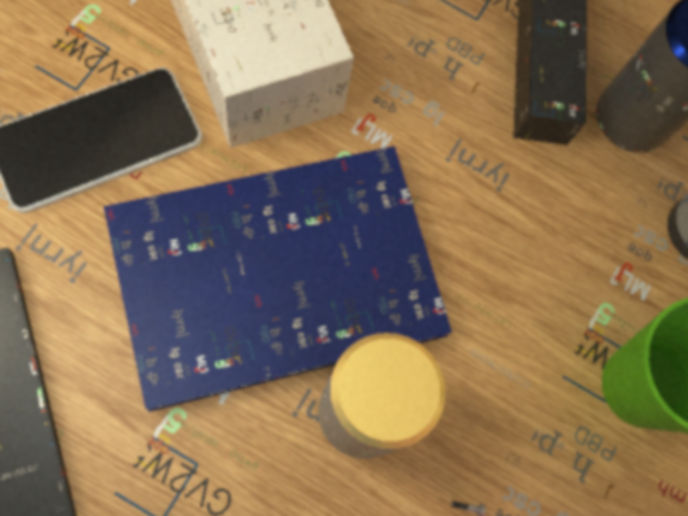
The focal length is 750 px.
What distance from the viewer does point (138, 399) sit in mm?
525

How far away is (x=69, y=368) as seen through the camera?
1.730ft

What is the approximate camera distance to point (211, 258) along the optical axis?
0.547 metres

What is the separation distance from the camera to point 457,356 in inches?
21.93

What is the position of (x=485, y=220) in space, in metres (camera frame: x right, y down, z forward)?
(0.111, -0.029, 0.593)

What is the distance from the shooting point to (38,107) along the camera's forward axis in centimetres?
58.6

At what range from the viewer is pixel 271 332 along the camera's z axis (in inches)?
21.04

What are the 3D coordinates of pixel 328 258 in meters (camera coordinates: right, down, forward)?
(-0.011, 0.000, 0.555)

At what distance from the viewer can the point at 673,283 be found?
59.2 cm

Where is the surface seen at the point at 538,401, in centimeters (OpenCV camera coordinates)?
(14.4, 10.6, 55.2)

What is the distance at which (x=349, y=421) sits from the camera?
1.360 feet

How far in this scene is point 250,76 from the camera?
522mm
